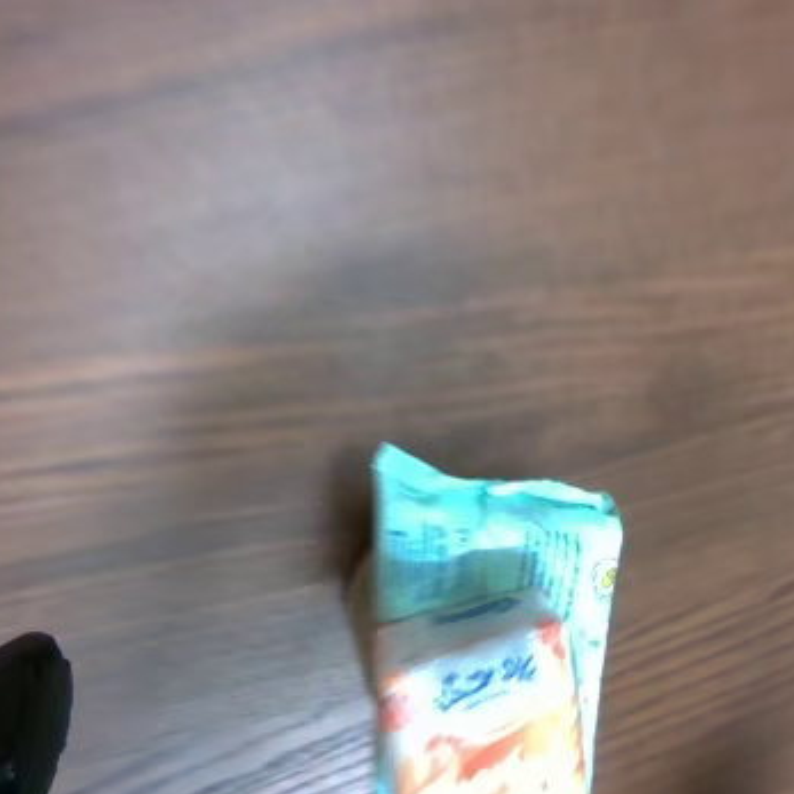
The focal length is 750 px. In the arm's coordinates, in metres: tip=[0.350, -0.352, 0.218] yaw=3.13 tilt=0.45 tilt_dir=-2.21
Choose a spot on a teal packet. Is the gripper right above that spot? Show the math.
Teal packet: at (479, 538)
Spot straight below the gripper: (303, 446)
Offset right in the image ≈ 0.041 m
Offset up in the image ≈ -0.013 m
Image right, in the arm's axes = (cos(yaw), sin(yaw)) = (cos(3.13), sin(3.13)) = (-1.000, 0.012)
Image up, in the arm's axes = (-sin(yaw), cos(yaw)) = (-0.012, -1.000)
Move = offset right × image right + offset up × image up = 0.041 × (-1.000, 0.012) + (-0.013) × (-0.012, -1.000) = (-0.041, 0.013) m
Target = tip + move = (0.350, -0.352) + (-0.041, 0.013) = (0.309, -0.339) m
Distance to move = √((-0.041)² + 0.013²) = 0.043 m
Lined up (within 0.02 m)? 0.043 ≥ 0.02, so no
